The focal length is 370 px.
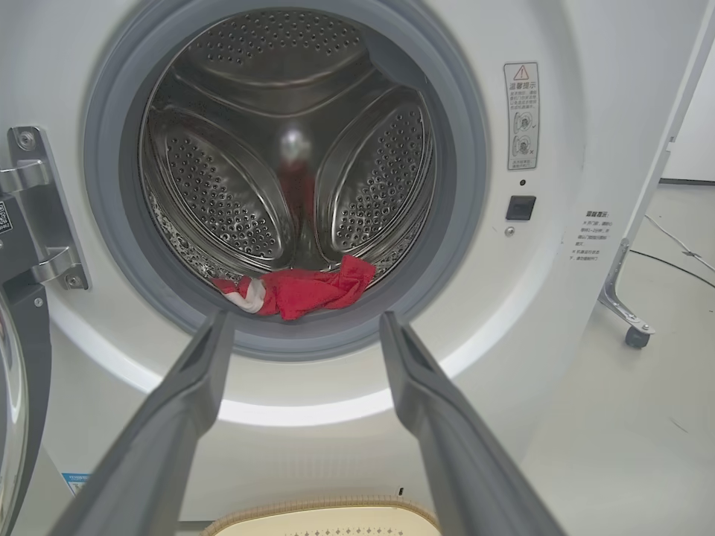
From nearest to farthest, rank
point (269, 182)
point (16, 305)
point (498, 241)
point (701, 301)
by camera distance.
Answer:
point (16, 305) → point (498, 241) → point (269, 182) → point (701, 301)

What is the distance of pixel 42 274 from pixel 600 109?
42.5 cm

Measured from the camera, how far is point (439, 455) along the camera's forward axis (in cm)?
6.5

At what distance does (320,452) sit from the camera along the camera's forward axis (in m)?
0.40

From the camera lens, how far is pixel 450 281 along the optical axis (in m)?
0.34

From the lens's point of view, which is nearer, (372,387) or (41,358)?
(41,358)

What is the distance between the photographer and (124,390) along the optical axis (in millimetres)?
328

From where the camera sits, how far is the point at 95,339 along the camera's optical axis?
1.025ft

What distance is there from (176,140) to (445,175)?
44.3 cm

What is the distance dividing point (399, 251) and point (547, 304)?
0.14m

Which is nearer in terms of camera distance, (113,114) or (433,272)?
(113,114)

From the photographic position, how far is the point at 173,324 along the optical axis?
32.6 cm

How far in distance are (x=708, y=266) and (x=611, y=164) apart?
1604 millimetres

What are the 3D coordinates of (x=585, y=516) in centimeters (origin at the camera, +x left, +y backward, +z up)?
(-32.7, -55.1, -35.8)

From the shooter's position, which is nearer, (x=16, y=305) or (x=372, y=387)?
(x=16, y=305)

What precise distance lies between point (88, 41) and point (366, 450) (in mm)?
448

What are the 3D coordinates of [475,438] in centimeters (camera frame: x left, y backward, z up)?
(-2.0, -6.4, -2.9)

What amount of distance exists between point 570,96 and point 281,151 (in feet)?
1.40

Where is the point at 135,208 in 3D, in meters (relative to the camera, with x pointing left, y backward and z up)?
(0.188, -0.286, 0.050)

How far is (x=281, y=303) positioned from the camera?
39.0 cm

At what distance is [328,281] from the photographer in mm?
407

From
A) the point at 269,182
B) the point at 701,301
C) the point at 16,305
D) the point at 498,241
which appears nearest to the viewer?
the point at 16,305

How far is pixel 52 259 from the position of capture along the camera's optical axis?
25.0cm
